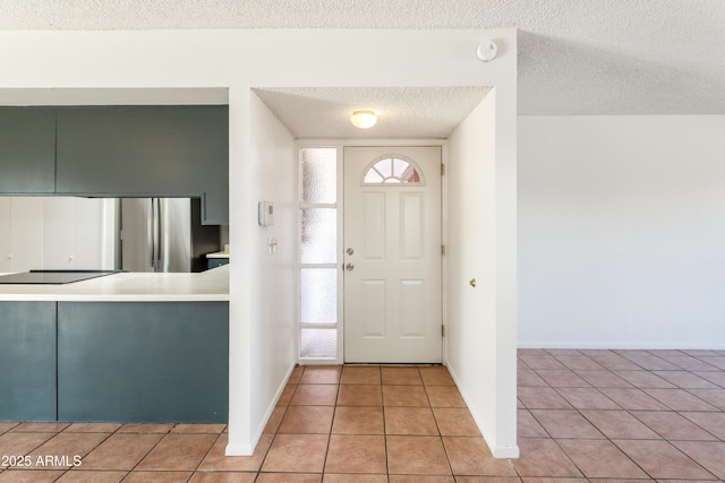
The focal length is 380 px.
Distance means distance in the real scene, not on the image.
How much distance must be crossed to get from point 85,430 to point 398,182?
2.85 m

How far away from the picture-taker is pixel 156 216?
334 centimetres

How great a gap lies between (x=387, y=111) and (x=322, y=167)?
1090 mm

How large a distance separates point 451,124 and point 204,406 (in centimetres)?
260

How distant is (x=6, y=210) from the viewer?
3.35 meters

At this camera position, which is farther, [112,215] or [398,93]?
[112,215]

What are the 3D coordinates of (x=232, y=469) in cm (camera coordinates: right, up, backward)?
(-67, -118, -195)

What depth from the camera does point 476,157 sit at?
2426 millimetres

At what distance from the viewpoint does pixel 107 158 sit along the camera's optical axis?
238cm

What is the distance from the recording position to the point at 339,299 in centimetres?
346

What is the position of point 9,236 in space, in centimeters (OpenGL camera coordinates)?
(-318, 4, -340)

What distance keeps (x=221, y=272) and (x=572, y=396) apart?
295 centimetres

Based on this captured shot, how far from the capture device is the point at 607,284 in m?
3.72

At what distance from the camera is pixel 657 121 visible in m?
3.68

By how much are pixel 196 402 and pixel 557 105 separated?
3699 mm

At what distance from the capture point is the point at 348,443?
2.18 m

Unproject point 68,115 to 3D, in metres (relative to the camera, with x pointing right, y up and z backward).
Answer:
(-1.85, 0.79, -2.38)

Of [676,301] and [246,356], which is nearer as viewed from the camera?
[246,356]

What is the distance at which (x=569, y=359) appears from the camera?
3494 mm

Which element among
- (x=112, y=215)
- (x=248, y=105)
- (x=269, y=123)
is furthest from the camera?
(x=112, y=215)

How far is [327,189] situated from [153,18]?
182cm

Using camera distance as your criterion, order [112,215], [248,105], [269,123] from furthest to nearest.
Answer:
[112,215] > [269,123] > [248,105]

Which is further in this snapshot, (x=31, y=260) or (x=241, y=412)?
(x=31, y=260)
